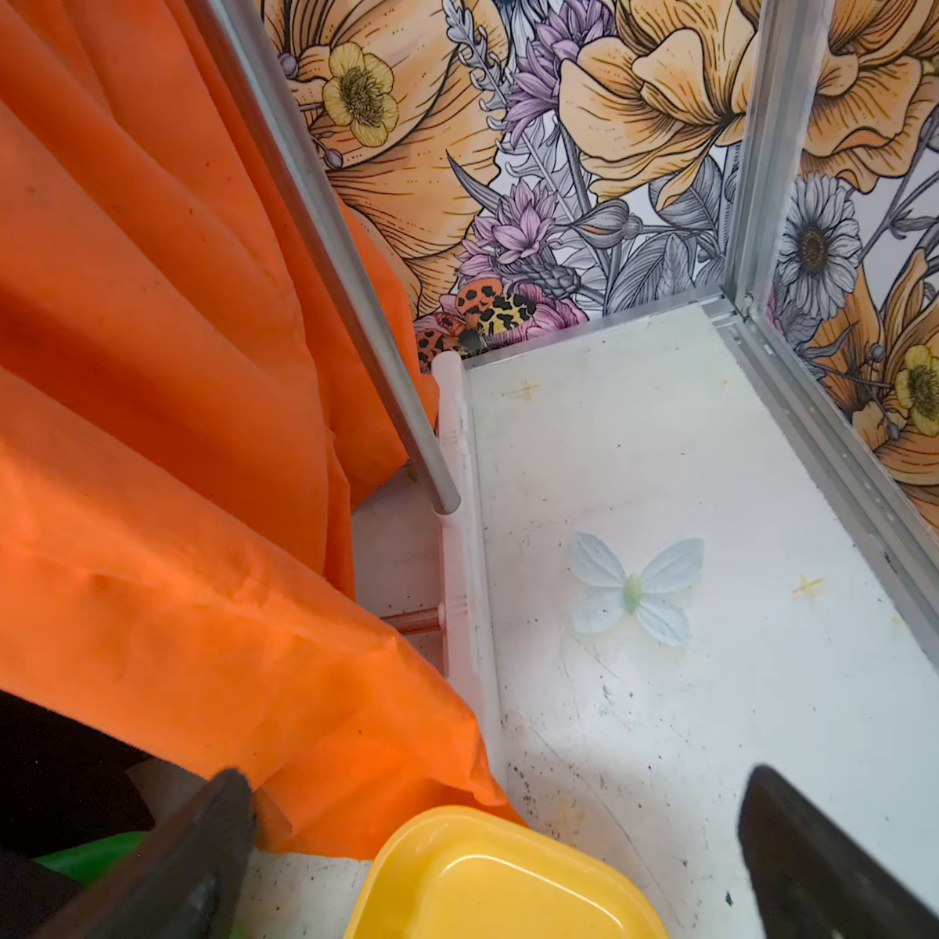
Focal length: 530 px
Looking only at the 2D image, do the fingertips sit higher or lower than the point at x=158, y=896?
higher
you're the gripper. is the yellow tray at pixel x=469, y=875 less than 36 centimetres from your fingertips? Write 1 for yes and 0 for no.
1
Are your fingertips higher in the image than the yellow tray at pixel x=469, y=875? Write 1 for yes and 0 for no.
1
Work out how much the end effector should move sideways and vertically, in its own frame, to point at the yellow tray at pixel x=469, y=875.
1.7 centimetres to the left, 25.1 centimetres down
